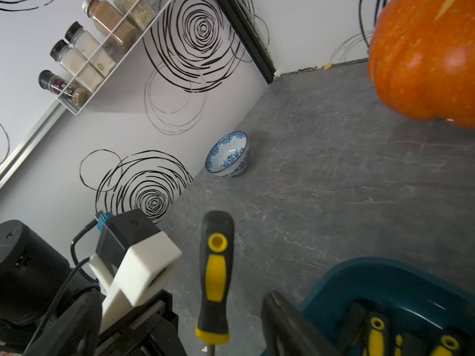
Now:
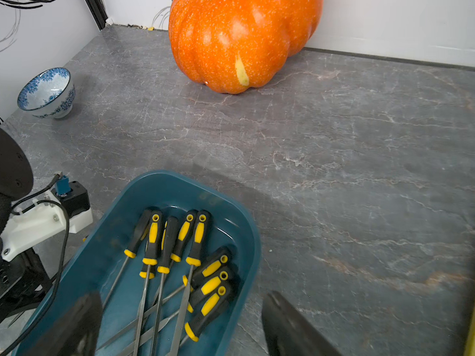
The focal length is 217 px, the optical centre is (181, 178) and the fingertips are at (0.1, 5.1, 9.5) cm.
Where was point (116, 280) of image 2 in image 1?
out of view
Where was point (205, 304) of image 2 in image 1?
out of view
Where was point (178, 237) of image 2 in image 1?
out of view
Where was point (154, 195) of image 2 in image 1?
[369, 286]
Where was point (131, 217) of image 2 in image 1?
[333, 308]
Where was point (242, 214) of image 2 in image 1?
out of view
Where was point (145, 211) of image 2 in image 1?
[354, 305]
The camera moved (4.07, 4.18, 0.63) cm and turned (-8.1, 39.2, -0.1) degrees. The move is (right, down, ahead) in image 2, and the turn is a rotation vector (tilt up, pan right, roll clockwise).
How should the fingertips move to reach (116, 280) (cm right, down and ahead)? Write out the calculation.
Same point in image 1: out of view, so can't triangulate
Estimated depth ≈ 26.8 cm
Right of the camera ≈ -8.0 cm
Down from the camera ≈ 11.7 cm
Offset = (right, down, depth) - fingertips = (-8.0, 11.7, 26.8) - (0.1, 5.1, 9.5) = (-8.1, 6.6, 17.3) cm
If I closed now, would that point be between the fingertips? no
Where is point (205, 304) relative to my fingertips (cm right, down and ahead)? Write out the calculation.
Same point in image 1: out of view, so can't triangulate
Estimated depth ≈ 21.9 cm
Right of the camera ≈ 2.5 cm
Down from the camera ≈ 11.8 cm
Offset = (right, down, depth) - fingertips = (2.5, 11.8, 21.9) - (0.1, 5.1, 9.5) = (2.4, 6.7, 12.4) cm
If I closed now, would that point be between the fingertips? no
